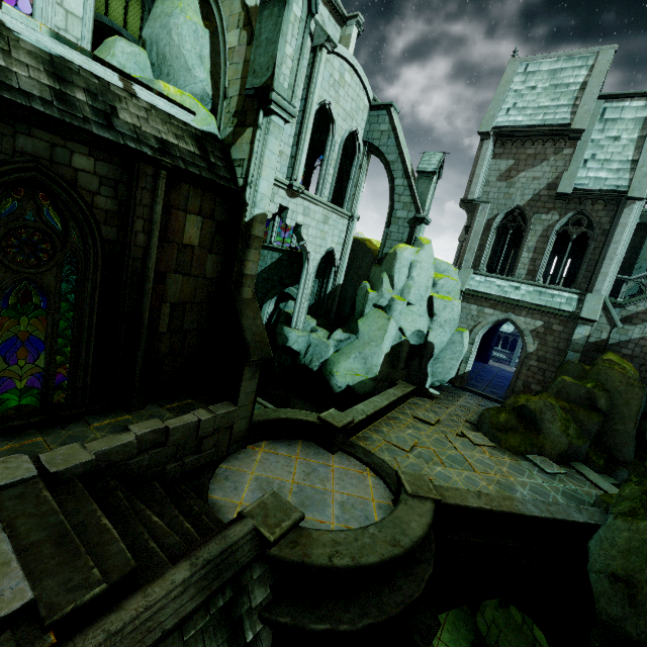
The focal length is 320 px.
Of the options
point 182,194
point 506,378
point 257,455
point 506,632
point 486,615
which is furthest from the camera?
point 506,378

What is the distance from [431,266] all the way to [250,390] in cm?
1292

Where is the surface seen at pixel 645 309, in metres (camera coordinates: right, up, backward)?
(17.17, 0.73, -17.25)

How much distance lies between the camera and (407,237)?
59.2ft

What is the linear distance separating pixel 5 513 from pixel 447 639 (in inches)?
637

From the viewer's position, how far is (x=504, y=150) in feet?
65.9

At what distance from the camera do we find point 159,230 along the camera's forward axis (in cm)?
746

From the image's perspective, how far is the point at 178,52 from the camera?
29.6ft

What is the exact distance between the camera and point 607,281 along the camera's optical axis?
17375 mm

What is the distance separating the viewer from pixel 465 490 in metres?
9.05

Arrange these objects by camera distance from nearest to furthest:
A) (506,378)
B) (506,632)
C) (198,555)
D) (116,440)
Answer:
(198,555) → (116,440) → (506,632) → (506,378)

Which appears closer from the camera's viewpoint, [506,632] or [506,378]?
[506,632]

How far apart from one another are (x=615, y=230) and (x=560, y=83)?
973 centimetres

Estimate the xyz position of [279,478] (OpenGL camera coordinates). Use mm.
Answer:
(-1216, -4291, -8945)

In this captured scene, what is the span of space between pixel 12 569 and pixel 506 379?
1136 inches

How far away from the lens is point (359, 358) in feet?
55.5

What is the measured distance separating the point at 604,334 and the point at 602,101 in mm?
13716

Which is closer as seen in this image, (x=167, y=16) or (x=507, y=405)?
(x=167, y=16)

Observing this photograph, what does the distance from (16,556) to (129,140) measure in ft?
23.2

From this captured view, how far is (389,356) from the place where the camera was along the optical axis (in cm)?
1733

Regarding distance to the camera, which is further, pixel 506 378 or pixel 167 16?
pixel 506 378

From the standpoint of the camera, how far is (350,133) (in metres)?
20.0

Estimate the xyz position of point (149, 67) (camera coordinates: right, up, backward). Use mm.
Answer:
(-5028, 7390, -9328)
